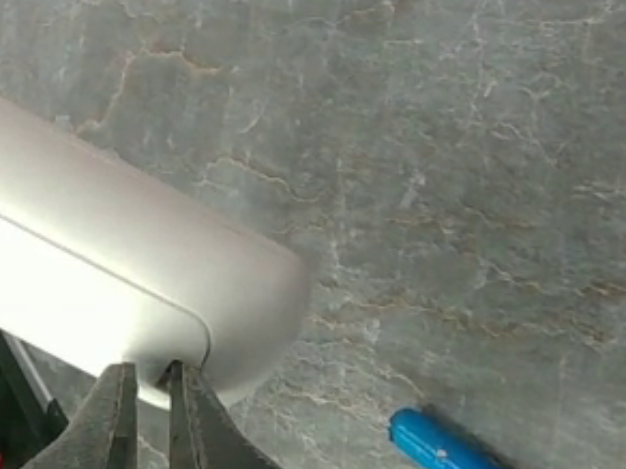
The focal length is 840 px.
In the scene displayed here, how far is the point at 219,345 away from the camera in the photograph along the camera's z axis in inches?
5.56

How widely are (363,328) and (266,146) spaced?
0.249 ft

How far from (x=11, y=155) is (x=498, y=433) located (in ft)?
0.418

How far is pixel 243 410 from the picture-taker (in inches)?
10.92

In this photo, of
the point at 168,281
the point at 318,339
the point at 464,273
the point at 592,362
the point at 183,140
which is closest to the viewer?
the point at 168,281

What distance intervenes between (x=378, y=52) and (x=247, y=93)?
64 millimetres

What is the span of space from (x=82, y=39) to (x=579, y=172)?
0.291 meters

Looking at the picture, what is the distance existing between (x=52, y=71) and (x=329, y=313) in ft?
0.870

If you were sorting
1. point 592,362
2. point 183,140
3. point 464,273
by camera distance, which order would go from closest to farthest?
point 592,362
point 464,273
point 183,140

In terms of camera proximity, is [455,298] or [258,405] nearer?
[455,298]

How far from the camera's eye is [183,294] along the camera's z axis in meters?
0.137

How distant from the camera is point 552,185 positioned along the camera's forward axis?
196mm

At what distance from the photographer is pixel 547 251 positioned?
19.5 centimetres

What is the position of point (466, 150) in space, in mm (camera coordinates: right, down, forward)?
(36, -20, 215)

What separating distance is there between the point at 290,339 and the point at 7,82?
412 mm

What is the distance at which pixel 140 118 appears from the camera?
1.162 feet

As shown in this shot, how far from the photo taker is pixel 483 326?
206 mm

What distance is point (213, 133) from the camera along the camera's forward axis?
0.307m

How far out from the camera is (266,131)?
0.921 feet

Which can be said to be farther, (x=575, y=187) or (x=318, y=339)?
(x=318, y=339)

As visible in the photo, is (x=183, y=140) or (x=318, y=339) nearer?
(x=318, y=339)

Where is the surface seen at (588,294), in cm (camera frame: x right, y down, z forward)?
(5.6, 1.3, 18.6)

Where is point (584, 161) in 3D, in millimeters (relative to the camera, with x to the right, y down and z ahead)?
(56, -15, 190)
